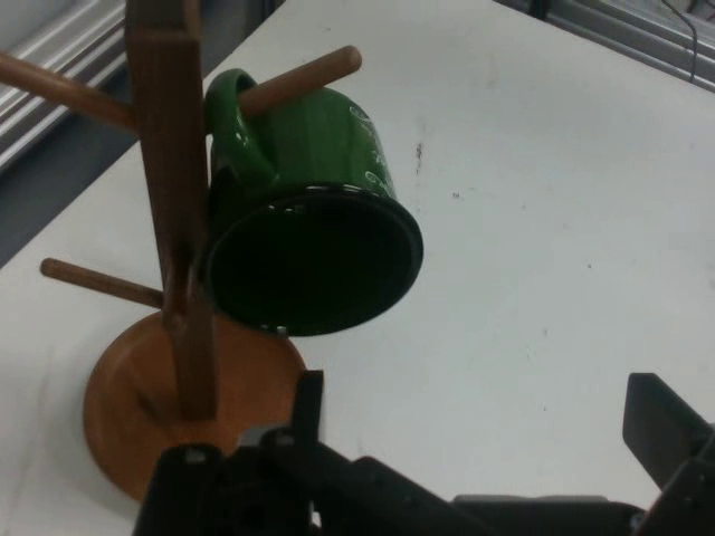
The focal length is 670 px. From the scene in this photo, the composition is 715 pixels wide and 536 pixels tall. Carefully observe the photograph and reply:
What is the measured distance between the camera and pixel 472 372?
524 mm

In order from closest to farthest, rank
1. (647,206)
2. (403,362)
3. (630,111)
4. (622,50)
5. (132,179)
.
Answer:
(403,362)
(132,179)
(647,206)
(630,111)
(622,50)

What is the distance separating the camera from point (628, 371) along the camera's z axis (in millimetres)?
546

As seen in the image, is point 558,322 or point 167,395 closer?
point 167,395

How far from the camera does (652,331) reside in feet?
1.877

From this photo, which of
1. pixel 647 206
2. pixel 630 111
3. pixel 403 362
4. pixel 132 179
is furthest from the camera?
pixel 630 111

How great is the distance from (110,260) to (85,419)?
0.136 meters

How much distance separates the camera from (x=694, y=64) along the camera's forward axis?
92.5 cm

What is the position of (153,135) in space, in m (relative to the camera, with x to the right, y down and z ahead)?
(-0.073, -0.047, 0.241)

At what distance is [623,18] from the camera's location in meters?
0.932

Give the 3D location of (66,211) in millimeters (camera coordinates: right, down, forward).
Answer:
(-236, -45, 552)

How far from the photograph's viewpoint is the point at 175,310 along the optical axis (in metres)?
0.255

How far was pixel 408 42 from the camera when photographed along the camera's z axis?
750mm

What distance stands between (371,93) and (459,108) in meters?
0.093

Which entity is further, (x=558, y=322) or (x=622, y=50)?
(x=622, y=50)

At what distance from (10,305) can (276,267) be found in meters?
0.290

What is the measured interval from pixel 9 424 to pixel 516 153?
498mm

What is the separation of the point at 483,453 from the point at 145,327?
259 millimetres

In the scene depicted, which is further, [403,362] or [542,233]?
[542,233]

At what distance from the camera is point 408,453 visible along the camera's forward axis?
0.478 meters

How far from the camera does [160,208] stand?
0.895 ft

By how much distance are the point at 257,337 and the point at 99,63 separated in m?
0.364

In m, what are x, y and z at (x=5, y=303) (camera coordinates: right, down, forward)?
(-0.258, 0.026, 0.498)
